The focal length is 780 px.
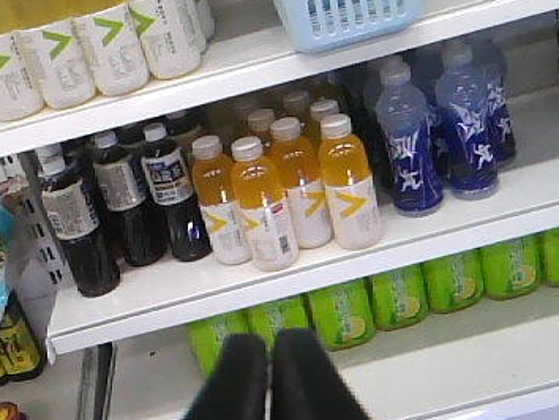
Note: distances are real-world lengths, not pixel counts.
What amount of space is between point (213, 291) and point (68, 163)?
275 mm

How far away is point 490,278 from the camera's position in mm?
1296

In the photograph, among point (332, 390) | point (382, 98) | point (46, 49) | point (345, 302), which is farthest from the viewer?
point (345, 302)

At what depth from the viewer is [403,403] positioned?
1.161 m

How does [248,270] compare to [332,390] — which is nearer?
[332,390]

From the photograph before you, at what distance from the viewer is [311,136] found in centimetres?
109.1

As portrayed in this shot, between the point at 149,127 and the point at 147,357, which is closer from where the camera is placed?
the point at 149,127

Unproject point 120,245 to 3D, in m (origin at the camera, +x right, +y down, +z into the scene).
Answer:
(-0.237, 0.054, 1.166)

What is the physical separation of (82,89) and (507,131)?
62.6 cm

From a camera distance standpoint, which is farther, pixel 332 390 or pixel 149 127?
pixel 149 127

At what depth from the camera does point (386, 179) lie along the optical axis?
116.5 centimetres

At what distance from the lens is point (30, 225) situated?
1.291 m

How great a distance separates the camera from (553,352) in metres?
1.181

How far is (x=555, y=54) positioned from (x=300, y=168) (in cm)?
57.9

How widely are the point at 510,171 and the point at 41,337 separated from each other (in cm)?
87.5

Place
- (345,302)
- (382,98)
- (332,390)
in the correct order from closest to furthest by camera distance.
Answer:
1. (332,390)
2. (382,98)
3. (345,302)

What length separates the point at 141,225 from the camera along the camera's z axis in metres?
1.140

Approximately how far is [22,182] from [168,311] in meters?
0.414

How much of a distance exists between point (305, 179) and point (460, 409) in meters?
0.405

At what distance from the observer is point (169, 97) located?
0.921m

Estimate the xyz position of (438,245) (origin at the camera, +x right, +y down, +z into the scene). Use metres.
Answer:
(0.215, 0.048, 1.062)

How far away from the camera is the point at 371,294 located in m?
1.282

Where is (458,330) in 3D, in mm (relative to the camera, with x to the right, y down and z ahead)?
(289, 195, 1271)
